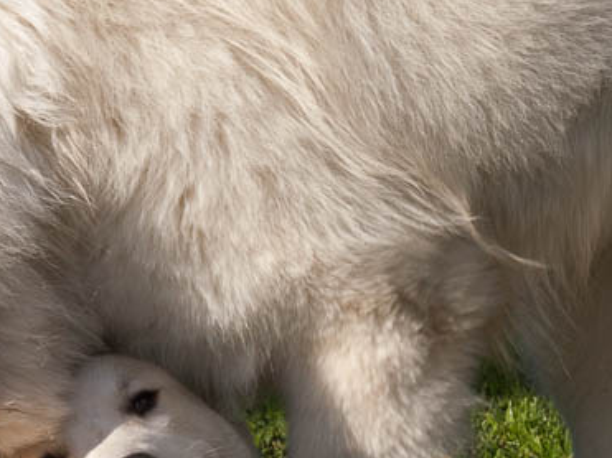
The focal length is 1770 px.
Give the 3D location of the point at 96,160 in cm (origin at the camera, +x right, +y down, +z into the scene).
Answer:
(-40, -13, 335)

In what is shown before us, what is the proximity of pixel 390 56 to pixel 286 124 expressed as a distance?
0.86ft

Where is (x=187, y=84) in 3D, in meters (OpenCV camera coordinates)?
(-0.22, -0.27, 3.35)

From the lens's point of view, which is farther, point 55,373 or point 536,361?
point 536,361

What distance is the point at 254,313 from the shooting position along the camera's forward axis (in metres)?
3.38

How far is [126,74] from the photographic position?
3350 millimetres

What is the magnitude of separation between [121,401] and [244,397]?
0.99 feet

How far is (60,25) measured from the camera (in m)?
3.34

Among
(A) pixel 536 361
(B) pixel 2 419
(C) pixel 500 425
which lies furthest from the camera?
(C) pixel 500 425

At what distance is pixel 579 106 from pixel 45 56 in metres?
1.08

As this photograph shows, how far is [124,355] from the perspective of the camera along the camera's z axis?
348cm

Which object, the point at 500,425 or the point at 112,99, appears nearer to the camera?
the point at 112,99

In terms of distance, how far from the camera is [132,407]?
3.36 m

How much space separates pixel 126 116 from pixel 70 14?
0.22 m

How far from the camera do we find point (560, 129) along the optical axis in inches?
142

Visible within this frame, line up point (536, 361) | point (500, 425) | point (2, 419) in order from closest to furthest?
point (2, 419) → point (536, 361) → point (500, 425)

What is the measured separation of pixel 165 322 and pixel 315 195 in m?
0.38

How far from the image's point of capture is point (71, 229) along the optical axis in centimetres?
341

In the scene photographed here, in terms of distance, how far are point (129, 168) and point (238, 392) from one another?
1.68ft

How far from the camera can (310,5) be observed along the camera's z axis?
344 centimetres

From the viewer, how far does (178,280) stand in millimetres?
3377

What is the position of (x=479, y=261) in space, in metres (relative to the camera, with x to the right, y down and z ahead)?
(0.35, 0.07, 3.60)

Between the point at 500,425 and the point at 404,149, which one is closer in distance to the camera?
the point at 404,149
